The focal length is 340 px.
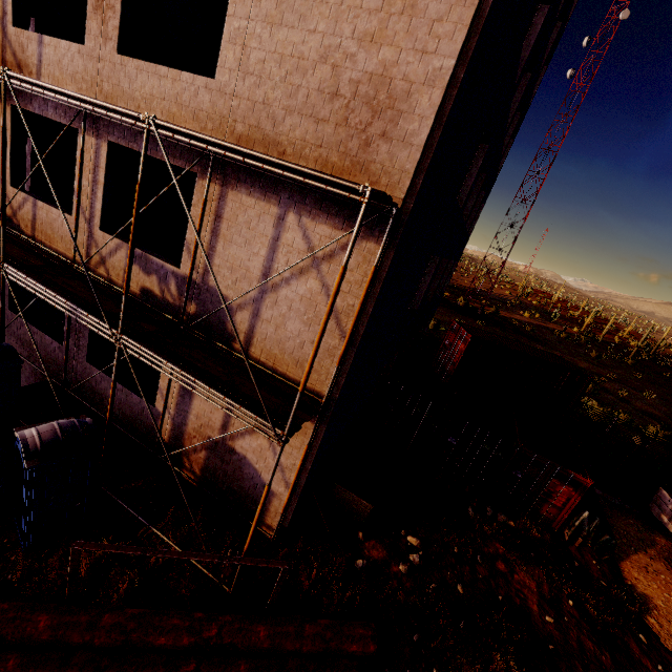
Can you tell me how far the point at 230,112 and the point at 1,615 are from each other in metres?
9.24

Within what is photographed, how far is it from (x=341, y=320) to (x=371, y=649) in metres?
6.19

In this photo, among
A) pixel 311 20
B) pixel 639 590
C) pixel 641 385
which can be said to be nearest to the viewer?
pixel 311 20

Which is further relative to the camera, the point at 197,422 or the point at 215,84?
the point at 197,422

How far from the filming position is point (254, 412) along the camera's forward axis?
19.4ft

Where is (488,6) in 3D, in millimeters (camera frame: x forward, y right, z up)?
(4969, 2259, 4868)

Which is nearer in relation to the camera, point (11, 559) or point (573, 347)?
point (11, 559)

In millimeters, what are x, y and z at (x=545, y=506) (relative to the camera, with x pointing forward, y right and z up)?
(12297, 7666, -6245)

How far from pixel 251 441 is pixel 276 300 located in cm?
355

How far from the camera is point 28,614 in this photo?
5.07 meters

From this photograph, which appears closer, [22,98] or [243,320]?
[243,320]

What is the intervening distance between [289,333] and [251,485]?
417 centimetres

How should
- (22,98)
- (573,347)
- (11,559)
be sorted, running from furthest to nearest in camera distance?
(573,347) → (22,98) → (11,559)

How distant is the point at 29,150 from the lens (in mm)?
13500

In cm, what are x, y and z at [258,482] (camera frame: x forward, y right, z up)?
(832, -191, -363)

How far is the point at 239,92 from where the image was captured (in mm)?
6594

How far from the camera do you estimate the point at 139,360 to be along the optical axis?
1245 cm

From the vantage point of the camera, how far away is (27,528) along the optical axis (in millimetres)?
6445

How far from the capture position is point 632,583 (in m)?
11.4

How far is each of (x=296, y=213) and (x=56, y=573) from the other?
330 inches

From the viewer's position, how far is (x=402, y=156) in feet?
18.6

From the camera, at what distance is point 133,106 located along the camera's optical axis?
25.1ft

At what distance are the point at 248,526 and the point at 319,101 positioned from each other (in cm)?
971
